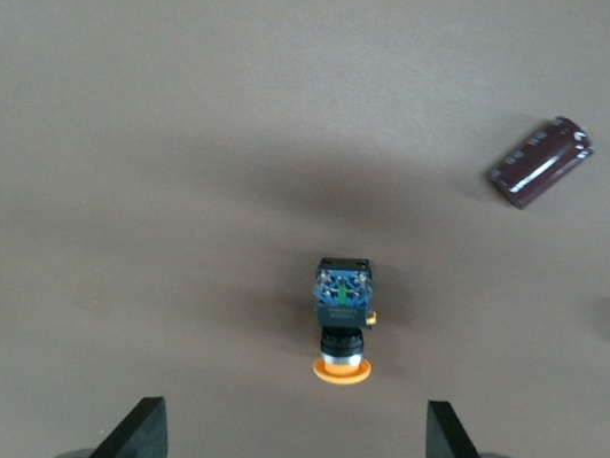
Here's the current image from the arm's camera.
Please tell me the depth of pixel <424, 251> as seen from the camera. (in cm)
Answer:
29.2 cm
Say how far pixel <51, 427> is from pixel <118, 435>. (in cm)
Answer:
30.7 cm
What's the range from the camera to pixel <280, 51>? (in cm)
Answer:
27.9 cm
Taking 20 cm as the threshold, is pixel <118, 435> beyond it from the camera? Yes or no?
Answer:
No
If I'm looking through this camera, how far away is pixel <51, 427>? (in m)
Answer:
0.367 m
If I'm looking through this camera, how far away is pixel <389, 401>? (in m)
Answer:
0.320 m
